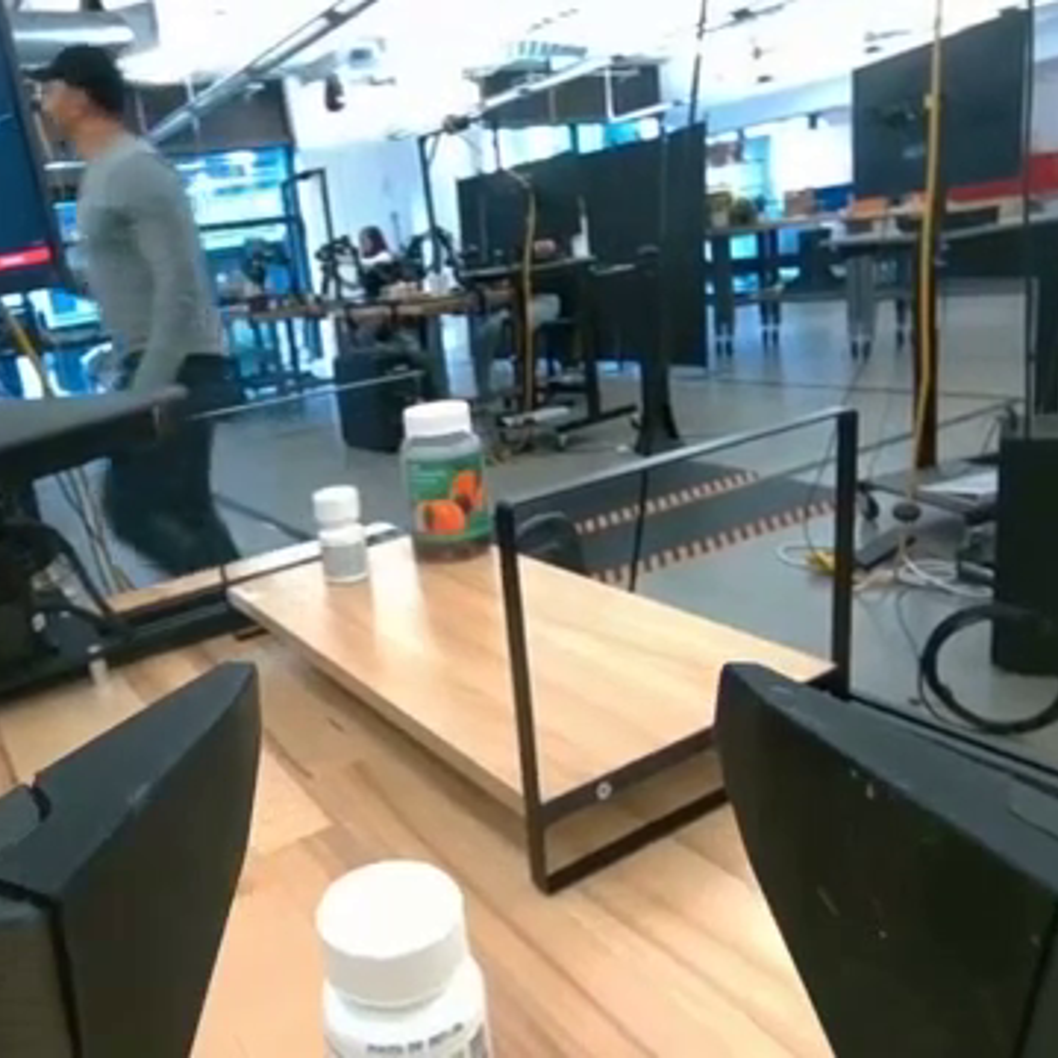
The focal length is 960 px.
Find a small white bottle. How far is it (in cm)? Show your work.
Location: (407, 1003)
Edge pixels: (323, 966), (470, 957)
Apparent size = sqrt((470 - 323)^2 + (966 - 957)^2) = 147 px
Physical size: about 4.2 cm
Depth = focal length * physical size / apparent size = 960 * 4.2 / 147 = 27.4 cm
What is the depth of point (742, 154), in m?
4.409
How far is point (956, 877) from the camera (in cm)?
6.8
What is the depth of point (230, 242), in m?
4.989
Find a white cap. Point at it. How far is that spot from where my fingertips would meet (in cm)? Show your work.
Where the fingertips would meet: at (502, 697), depth: about 10.9 cm
White cap: at (395, 938), depth: about 26.4 cm
Forward = object depth - fingertip depth = 26.4 - 10.9 = 15.5 cm
Right of the fingertips: about -1.5 cm
Down from the fingertips: about 9.4 cm
Straight-line distance = sqrt(forward^2 + right^2 + down^2) = sqrt(15.5^2 + (-1.5)^2 + 9.4^2) = 18.2 cm
